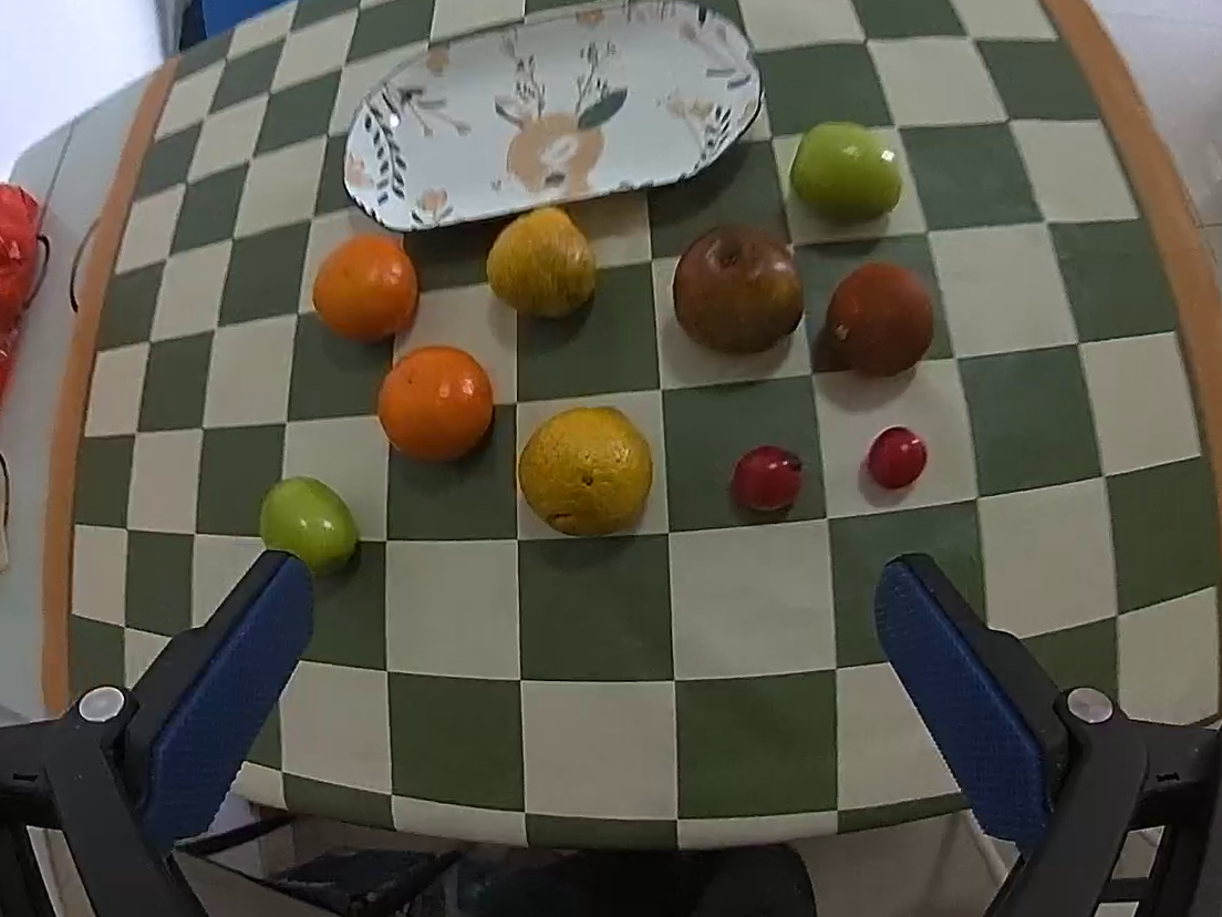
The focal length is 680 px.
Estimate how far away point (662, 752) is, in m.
0.29
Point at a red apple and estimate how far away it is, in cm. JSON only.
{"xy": [766, 477], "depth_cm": 30.2}
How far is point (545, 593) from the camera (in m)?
0.33
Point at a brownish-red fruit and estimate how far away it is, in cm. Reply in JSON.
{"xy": [736, 287], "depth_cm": 30.6}
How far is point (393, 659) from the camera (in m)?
0.34
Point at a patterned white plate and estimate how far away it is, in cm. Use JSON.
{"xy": [588, 102], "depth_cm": 41.2}
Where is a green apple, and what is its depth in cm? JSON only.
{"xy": [847, 172], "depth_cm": 31.8}
